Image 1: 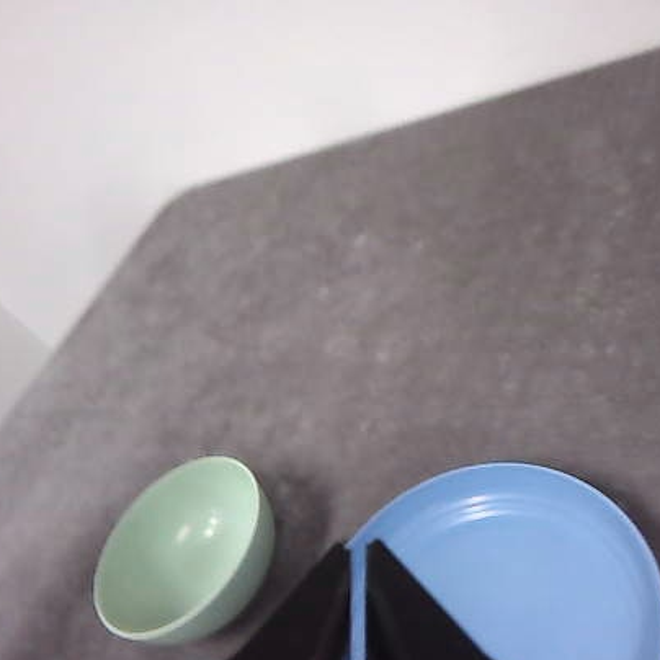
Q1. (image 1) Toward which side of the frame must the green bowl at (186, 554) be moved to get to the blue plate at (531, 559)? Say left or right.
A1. right

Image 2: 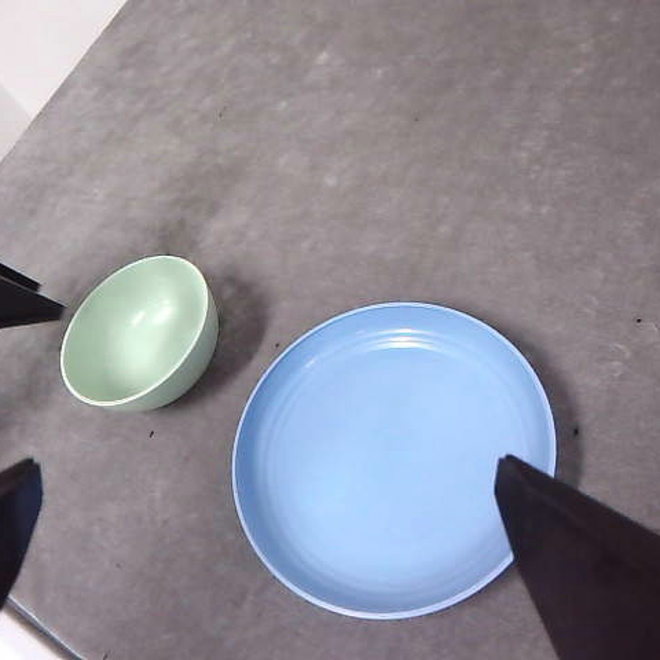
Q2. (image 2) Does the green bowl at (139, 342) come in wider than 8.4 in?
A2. no

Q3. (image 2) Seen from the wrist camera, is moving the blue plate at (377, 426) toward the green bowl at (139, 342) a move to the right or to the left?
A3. left

